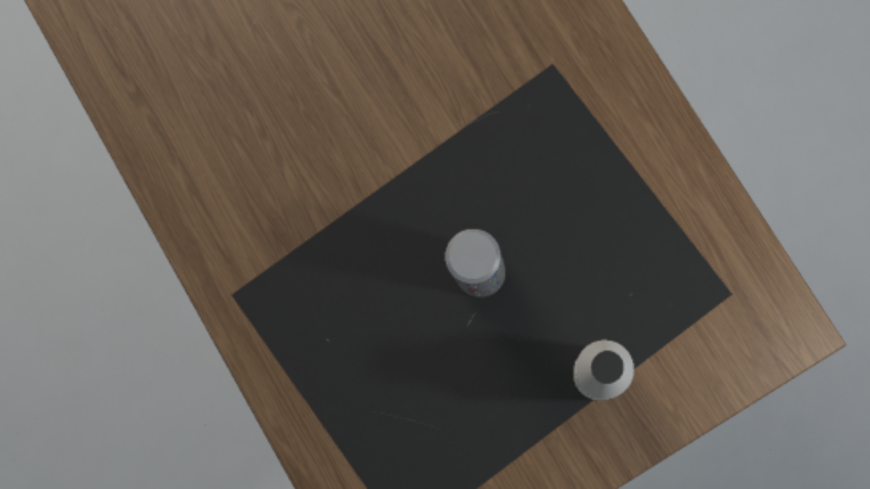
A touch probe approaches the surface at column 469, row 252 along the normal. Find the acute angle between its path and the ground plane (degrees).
90°

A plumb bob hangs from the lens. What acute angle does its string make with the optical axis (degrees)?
10°

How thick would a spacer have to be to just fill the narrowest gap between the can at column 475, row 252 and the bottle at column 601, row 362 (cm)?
11.2 cm

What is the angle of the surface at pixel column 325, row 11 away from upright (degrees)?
90°

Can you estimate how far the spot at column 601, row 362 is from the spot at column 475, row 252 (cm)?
16.3 cm

